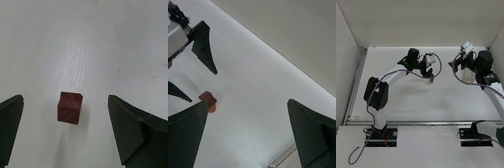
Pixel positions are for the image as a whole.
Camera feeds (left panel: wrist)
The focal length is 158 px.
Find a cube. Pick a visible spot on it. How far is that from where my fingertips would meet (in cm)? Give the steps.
Where the fingertips would meet: at (64, 98), depth ≈ 14.9 cm
Cube: at (70, 107), depth ≈ 20.3 cm
Forward = object depth - fingertip depth = 20.3 - 14.9 = 5.4 cm
Right of the fingertips ≈ 0.6 cm
Down from the fingertips ≈ 1.7 cm
Total distance = √(forward² + right² + down²) = √(5.4² + 0.6² + 1.7²) = 5.7 cm
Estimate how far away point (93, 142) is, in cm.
27.5
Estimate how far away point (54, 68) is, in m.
0.31
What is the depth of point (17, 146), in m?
0.29
